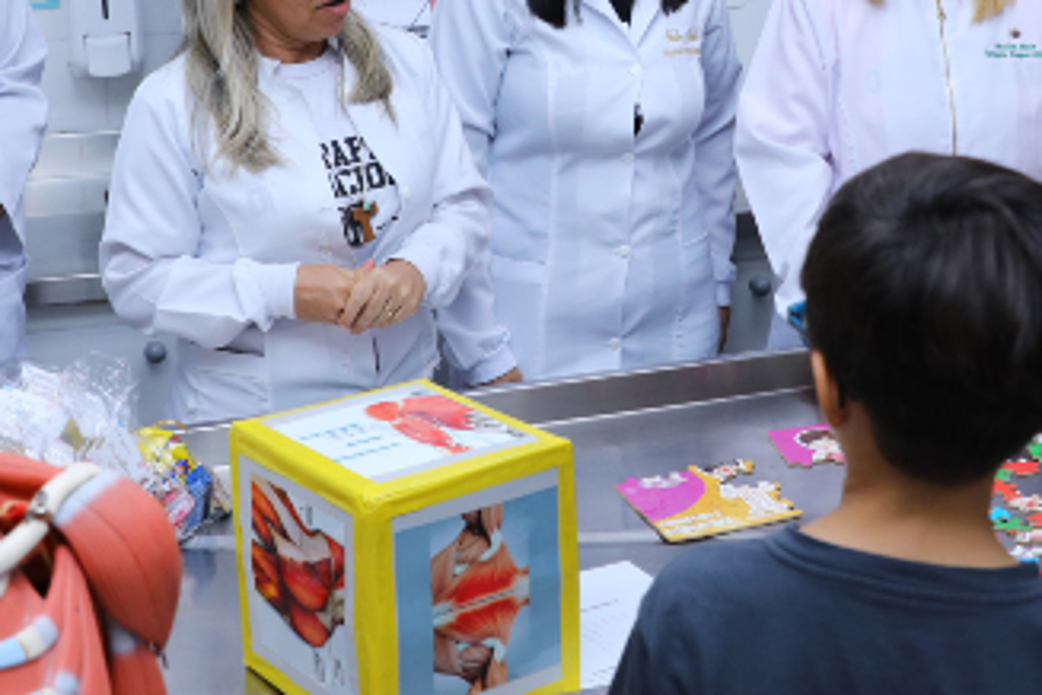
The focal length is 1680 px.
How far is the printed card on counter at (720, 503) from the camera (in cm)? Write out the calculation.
Edges: (617, 486), (801, 514)
Actual size ≈ 17.6 cm
Size in the image = √((801 − 617)² + (514 − 486)²) = 186 px
Depth = focal length × actual size ÷ size in the image = 1680 × 17.6 ÷ 186 = 159.0 cm
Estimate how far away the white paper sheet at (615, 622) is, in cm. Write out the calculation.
Edges: (607, 564), (607, 686)
Actual size ≈ 10.0 cm
Size in the image = 686 − 564 = 122 px
Depth = focal length × actual size ÷ size in the image = 1680 × 10.0 ÷ 122 = 137.7 cm
